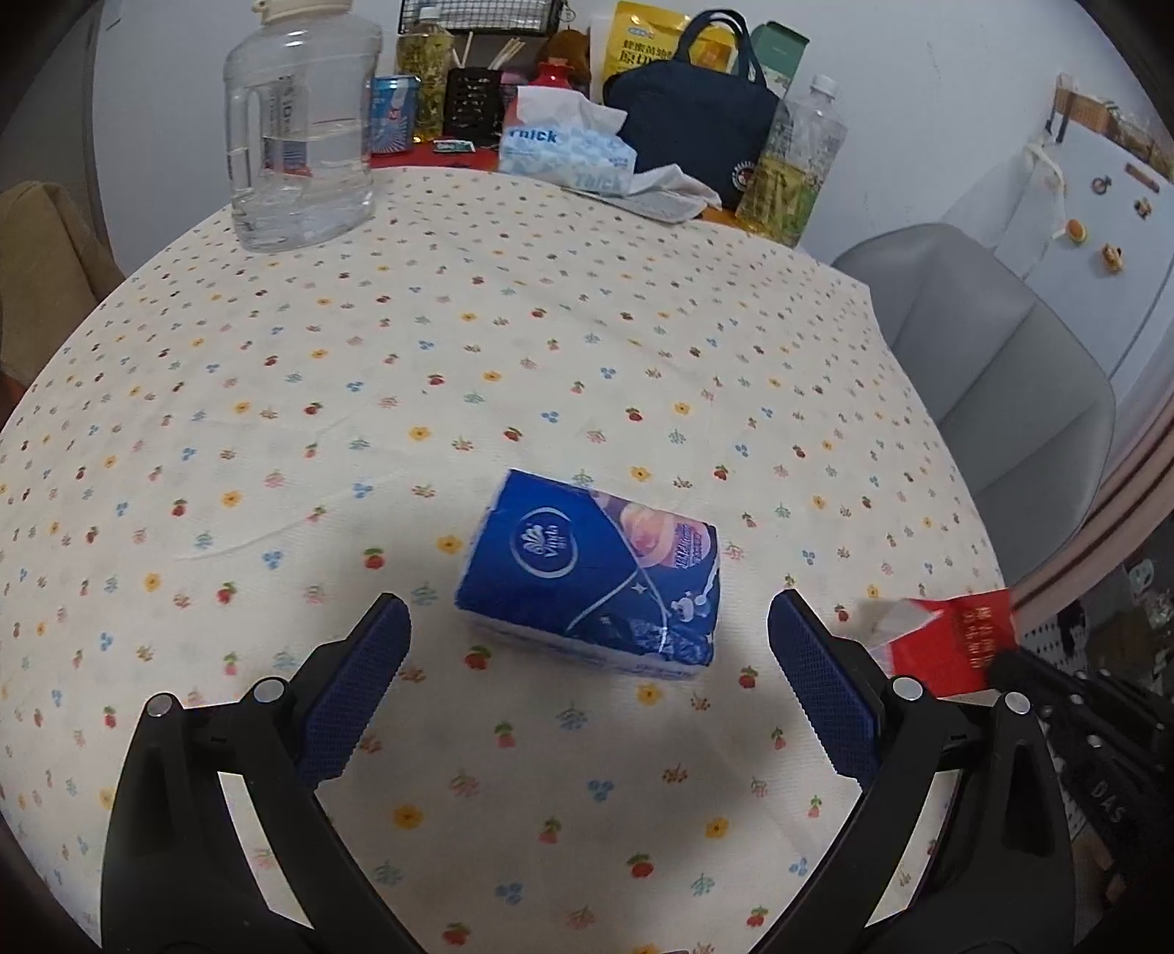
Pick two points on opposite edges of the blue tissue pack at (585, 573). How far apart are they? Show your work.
Actual size: about 7.3 cm
Edge pixels: (475, 542), (717, 611)
Size in pixels = sqrt((717 - 475)^2 + (611 - 542)^2) = 252 px
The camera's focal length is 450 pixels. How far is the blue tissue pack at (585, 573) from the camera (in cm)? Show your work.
Distance from the camera = focal length * actual size / size in pixels = 450 * 7.3 / 252 = 13.0 cm
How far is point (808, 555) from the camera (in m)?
0.173
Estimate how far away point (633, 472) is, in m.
0.181
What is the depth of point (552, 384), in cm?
20.3
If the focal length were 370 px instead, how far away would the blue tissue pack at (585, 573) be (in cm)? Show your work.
Distance from the camera = focal length * actual size / size in pixels = 370 * 7.3 / 252 = 10.7 cm
